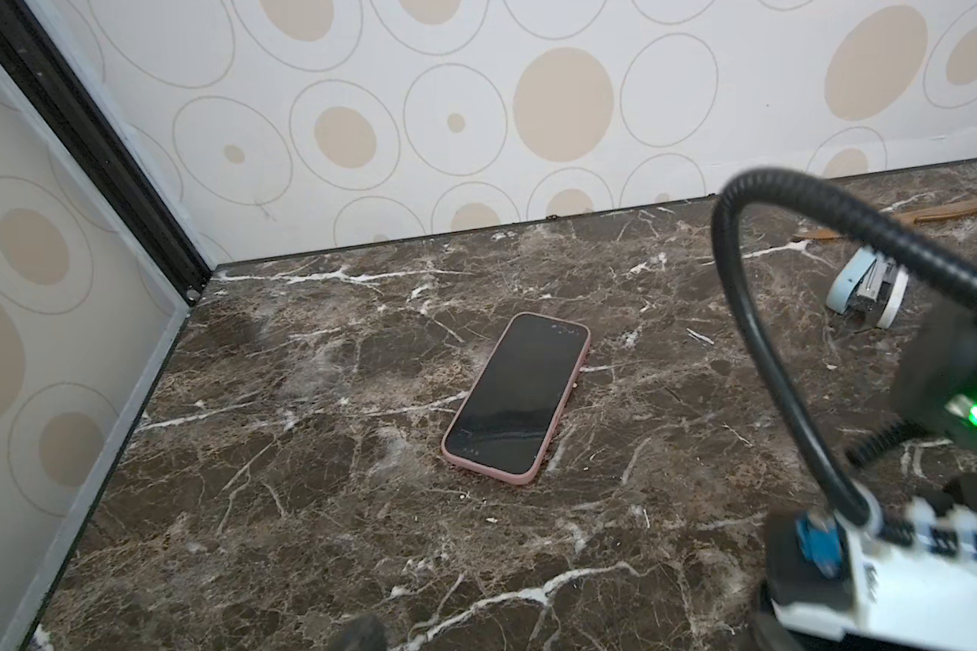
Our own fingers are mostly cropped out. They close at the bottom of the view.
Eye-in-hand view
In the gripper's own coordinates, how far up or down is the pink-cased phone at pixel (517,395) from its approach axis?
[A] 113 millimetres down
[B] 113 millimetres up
[A]
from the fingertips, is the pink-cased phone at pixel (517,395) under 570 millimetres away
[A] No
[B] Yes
[B]
